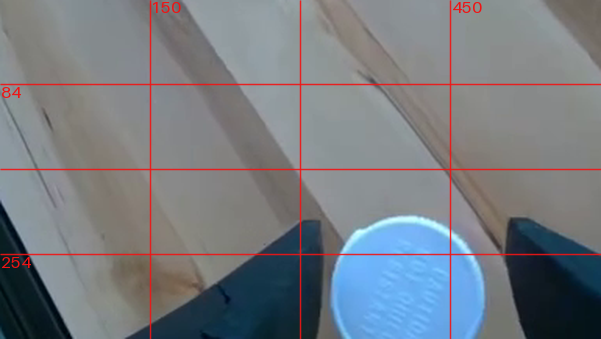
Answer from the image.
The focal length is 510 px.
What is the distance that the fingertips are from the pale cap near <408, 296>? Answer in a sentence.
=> The pale cap near <408, 296> is 2.4 cm away.
